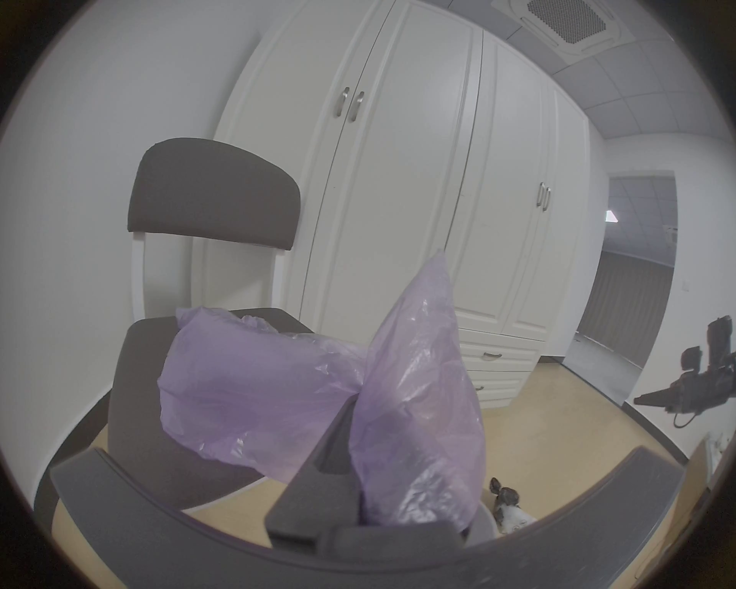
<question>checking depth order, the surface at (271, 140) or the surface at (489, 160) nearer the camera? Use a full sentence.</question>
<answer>Weighing the surface at (271, 140) against the surface at (489, 160) for camera distance, the nearer is the surface at (271, 140).</answer>
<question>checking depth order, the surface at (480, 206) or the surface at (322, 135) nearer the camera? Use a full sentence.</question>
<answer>Weighing the surface at (480, 206) against the surface at (322, 135) for camera distance, the nearer is the surface at (322, 135).</answer>
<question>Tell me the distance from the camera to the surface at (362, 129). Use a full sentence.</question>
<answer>Along the camera's viewing axis, the surface at (362, 129) is 18.5 inches out.</answer>
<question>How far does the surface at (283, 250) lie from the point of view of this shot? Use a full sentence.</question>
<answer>The range from the camera to the surface at (283, 250) is 19.8 inches.</answer>
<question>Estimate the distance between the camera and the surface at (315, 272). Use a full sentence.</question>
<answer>The depth of the surface at (315, 272) is 22.7 inches.</answer>
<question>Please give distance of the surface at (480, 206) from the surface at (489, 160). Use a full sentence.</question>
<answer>The surface at (480, 206) and the surface at (489, 160) are 6.9 inches apart.</answer>
